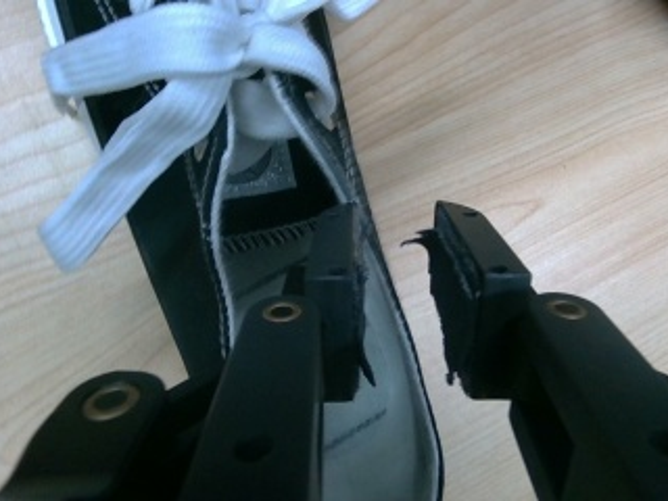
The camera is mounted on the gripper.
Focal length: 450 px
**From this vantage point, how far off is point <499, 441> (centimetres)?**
Close to 17.6 cm.

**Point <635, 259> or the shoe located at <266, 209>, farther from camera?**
Point <635, 259> is farther.

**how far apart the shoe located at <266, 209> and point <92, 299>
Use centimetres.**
roughly 7.7 cm

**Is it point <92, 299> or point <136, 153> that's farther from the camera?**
That would be point <92, 299>.

